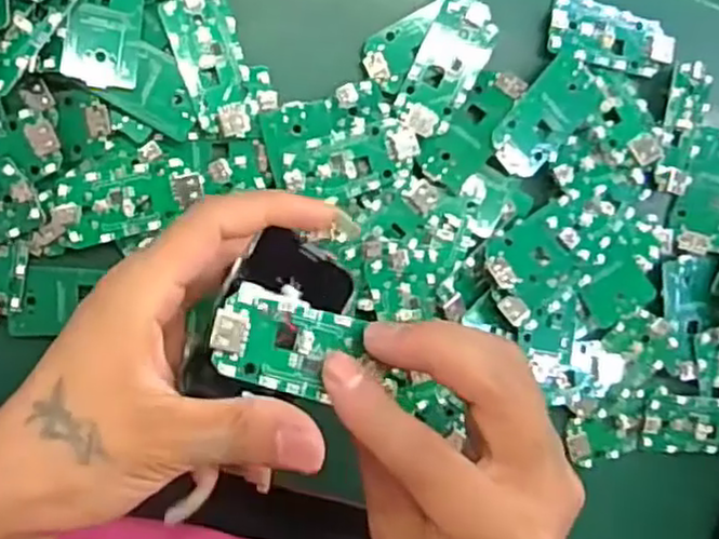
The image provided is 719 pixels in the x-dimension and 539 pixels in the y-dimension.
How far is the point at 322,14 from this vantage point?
0.357 metres

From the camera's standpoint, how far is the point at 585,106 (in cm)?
38.9

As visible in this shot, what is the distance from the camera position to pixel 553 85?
38.1 cm

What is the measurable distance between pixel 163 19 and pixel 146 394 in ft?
0.572

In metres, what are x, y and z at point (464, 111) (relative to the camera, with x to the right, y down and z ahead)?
(0.047, -0.075, 0.373)

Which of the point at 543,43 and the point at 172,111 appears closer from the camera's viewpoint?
the point at 172,111

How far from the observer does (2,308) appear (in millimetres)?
325

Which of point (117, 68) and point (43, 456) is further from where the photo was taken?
point (117, 68)

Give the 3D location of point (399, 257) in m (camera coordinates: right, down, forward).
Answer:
(0.016, -0.005, 0.361)

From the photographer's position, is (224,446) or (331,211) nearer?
(224,446)

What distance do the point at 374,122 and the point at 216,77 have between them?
0.252 ft

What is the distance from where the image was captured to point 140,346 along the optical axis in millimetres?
237

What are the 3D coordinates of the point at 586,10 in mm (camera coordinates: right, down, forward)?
(107, -126, 390)

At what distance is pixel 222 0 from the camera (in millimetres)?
334

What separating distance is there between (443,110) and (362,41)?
0.051m

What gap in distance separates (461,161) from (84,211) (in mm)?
178

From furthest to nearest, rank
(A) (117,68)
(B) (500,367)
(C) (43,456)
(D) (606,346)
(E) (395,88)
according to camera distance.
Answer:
(D) (606,346) > (E) (395,88) > (A) (117,68) > (B) (500,367) > (C) (43,456)

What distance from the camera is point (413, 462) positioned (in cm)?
24.8

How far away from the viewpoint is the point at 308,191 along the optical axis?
1.159 feet

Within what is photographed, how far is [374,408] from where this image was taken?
25.3 centimetres

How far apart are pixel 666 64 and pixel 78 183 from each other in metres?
0.291

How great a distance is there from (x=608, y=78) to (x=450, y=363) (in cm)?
21.0

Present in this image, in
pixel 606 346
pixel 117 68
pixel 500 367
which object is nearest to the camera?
pixel 500 367
